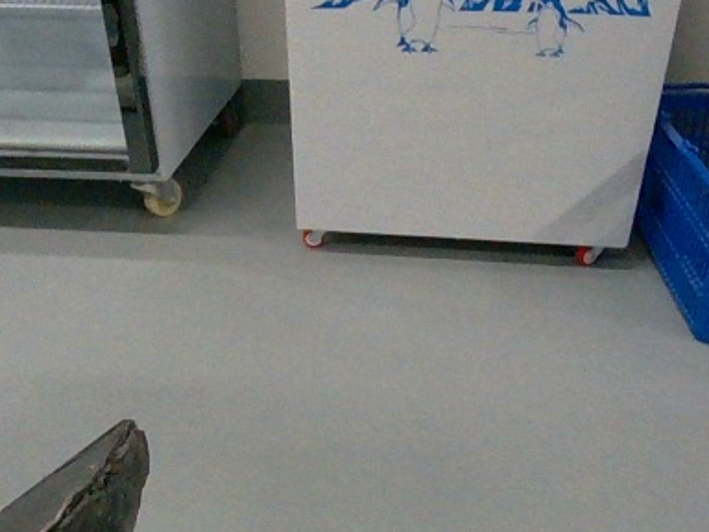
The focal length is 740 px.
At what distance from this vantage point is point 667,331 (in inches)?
38.29

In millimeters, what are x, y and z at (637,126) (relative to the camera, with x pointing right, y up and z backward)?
(395, 193, -1021)

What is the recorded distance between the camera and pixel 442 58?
1.00 m

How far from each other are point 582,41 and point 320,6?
13.71 inches

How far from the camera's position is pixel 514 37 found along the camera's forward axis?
979 millimetres

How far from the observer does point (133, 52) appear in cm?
102.4

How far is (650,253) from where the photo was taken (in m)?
1.15

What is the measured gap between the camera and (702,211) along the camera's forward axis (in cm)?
94.7

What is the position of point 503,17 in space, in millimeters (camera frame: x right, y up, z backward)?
(194, 323, -967)

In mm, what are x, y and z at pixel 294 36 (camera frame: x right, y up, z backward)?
(-80, 310, -1012)

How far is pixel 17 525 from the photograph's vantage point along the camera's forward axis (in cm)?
7.6

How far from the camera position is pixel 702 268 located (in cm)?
93.8

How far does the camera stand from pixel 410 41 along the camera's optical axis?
1.00 meters
